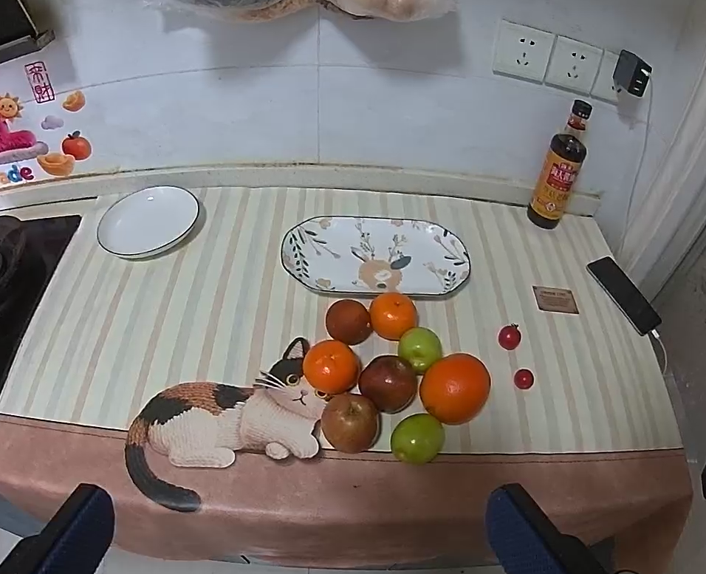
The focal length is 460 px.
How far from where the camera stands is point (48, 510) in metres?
0.441

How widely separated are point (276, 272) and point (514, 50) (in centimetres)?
50.3

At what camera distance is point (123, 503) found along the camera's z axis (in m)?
0.416

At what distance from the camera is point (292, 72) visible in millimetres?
637

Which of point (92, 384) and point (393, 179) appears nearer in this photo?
point (92, 384)

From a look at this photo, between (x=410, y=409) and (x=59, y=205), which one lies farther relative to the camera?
(x=59, y=205)

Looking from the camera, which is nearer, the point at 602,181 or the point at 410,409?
the point at 410,409

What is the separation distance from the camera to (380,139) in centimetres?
73.7

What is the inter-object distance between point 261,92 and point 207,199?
215 millimetres

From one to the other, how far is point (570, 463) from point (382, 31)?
631mm

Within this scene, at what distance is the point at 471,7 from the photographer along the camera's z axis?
1.809 feet

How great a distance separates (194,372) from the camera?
0.535 meters

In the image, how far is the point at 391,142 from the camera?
2.435ft

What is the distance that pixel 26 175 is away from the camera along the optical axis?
0.722 m

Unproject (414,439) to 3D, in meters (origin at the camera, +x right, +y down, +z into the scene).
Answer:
(0.067, 0.158, 0.455)

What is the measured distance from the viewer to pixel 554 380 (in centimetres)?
56.6

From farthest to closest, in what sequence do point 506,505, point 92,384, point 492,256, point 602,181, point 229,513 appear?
point 602,181
point 492,256
point 92,384
point 229,513
point 506,505

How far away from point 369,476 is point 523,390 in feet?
0.776

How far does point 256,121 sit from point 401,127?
0.235 meters

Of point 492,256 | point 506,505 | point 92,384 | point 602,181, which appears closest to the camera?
point 506,505

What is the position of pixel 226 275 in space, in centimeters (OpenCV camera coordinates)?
(-18.4, -2.0, 64.5)

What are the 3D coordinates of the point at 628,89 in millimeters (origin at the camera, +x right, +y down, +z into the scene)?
(435, -321, 566)

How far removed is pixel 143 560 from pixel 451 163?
1.219m
